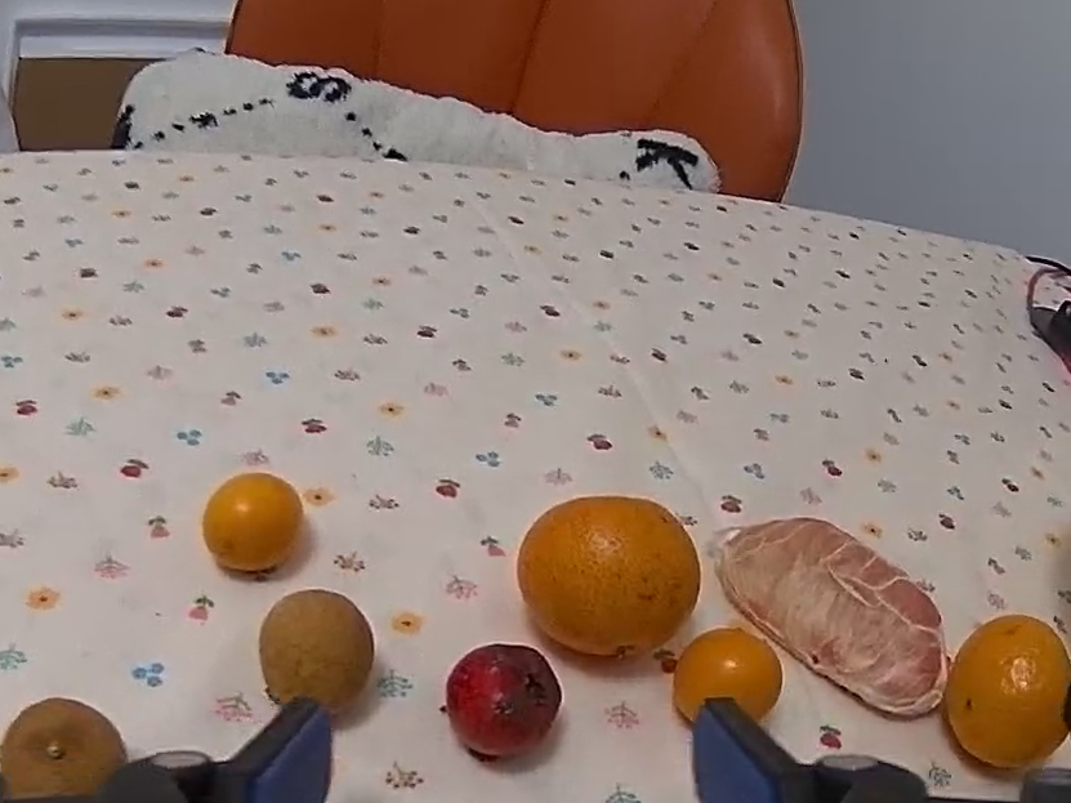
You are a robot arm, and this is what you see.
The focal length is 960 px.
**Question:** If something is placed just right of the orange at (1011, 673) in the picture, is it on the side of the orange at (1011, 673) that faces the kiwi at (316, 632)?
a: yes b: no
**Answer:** b

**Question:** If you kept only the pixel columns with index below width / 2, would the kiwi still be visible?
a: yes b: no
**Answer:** a

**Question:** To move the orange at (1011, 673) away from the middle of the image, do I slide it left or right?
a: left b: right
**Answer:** b

